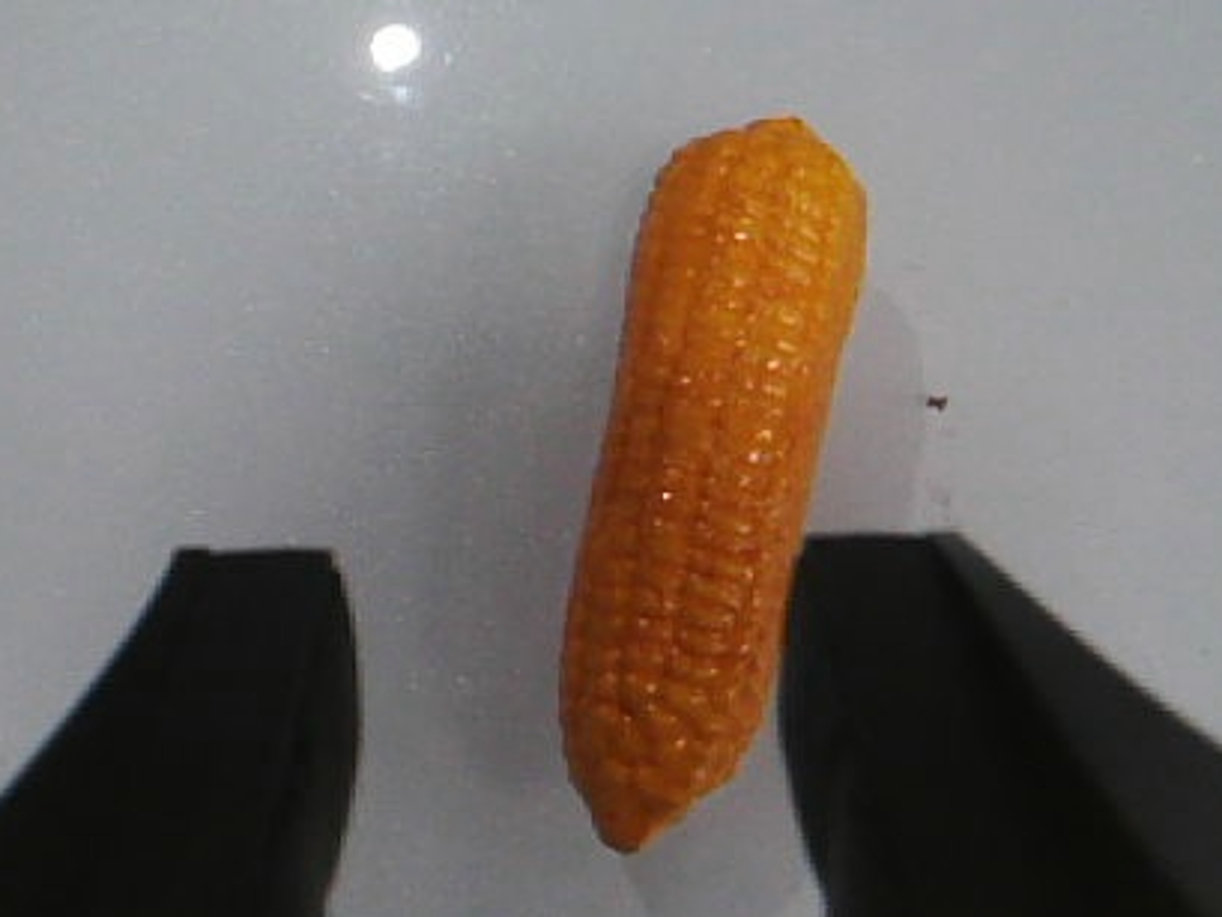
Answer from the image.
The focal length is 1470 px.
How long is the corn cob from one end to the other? Based on the photo, the length of the corn cob is estimated at 5.3 in.
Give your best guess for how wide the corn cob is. The span of the corn cob from edge to edge is 1.5 in.
